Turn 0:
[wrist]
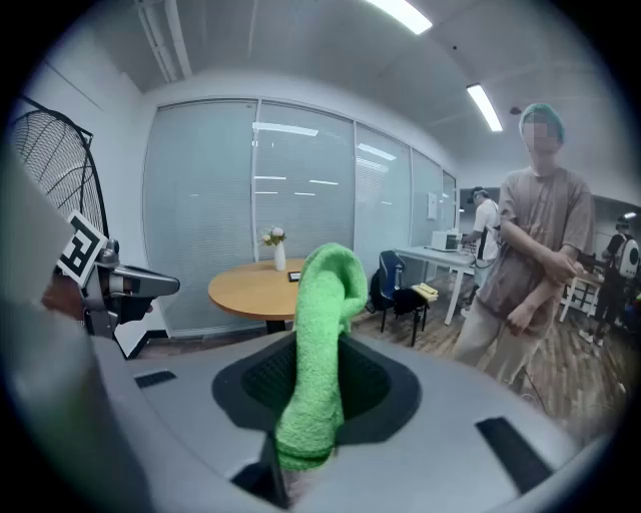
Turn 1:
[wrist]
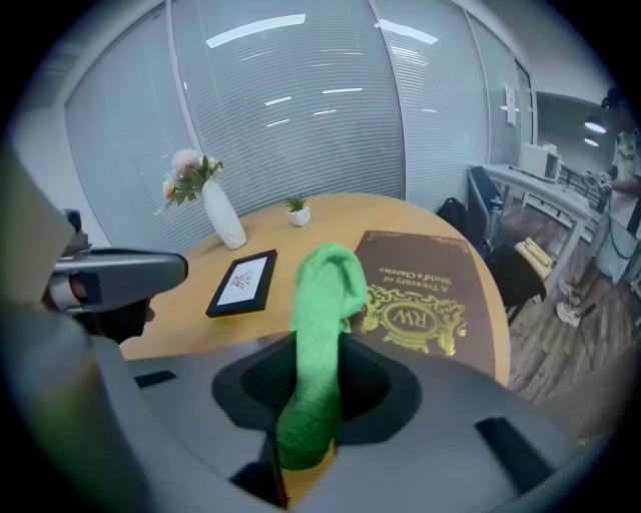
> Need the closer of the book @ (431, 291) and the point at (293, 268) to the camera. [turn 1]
the book @ (431, 291)
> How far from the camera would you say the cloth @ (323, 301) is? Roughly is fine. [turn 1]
10 centimetres
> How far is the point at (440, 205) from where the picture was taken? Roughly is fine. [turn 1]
102 centimetres
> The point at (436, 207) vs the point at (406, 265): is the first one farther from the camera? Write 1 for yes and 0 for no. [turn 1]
1
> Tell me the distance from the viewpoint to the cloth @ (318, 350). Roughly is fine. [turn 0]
8 centimetres
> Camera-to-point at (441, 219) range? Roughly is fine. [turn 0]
263 centimetres
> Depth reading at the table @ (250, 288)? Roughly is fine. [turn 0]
74 centimetres
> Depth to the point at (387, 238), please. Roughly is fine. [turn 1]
21 centimetres
